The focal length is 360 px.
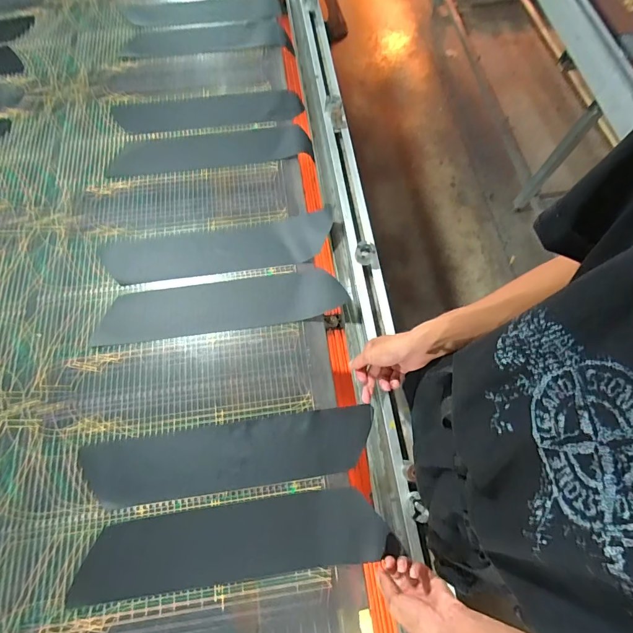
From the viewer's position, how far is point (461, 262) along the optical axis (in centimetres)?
153.4

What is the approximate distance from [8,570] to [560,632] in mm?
718

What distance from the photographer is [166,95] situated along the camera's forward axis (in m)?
0.88

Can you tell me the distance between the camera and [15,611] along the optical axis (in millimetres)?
520

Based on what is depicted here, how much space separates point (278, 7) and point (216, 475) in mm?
1265

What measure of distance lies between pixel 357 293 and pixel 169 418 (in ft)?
1.34

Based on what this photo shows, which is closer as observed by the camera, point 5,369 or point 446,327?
point 446,327

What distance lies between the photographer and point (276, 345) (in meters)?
0.66

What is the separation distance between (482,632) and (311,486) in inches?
10.78

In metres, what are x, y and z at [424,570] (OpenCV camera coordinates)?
(0.146, 0.342, 0.484)

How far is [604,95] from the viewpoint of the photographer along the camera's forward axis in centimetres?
98.6

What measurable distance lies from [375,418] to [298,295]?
0.27m

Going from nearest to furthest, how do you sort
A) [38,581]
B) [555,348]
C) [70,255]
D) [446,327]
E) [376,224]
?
[555,348]
[446,327]
[38,581]
[70,255]
[376,224]

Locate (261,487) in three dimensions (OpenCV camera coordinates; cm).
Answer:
(-8.9, 27.6, 57.8)

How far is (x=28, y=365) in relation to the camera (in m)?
0.65

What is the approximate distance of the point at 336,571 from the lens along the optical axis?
1.758 feet

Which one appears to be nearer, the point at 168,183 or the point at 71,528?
the point at 71,528

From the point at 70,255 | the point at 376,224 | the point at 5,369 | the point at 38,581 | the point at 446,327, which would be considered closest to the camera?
the point at 446,327

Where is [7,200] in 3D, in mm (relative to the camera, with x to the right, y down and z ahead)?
(-668, -250, 777)

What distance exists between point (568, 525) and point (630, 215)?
0.22 m

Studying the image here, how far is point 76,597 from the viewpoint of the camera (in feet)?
1.72

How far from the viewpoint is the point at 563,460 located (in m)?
0.28

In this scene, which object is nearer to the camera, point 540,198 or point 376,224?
point 376,224
